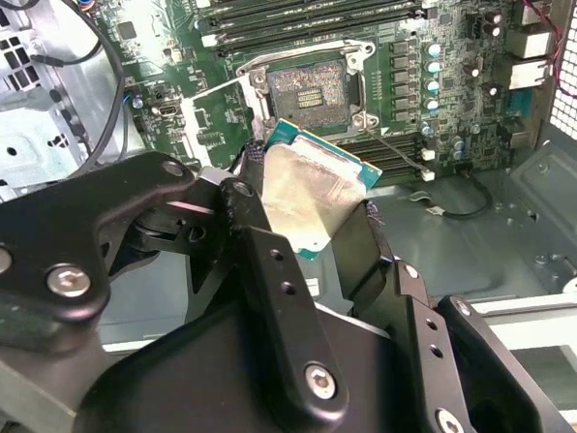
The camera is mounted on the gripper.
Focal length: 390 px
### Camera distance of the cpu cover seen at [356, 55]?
The cpu cover seen at [356, 55] sits about 275mm away.

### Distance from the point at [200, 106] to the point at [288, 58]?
About 78mm.

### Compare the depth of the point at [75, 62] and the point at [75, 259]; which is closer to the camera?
The closer one is the point at [75, 259].

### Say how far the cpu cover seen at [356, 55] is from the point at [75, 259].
roughly 259mm

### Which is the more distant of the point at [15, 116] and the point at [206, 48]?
It would be the point at [206, 48].

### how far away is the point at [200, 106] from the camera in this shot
It's about 302mm away.

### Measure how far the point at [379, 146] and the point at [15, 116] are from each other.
257mm or so.

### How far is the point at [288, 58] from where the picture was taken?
The point at [288, 58] sits about 279mm away.

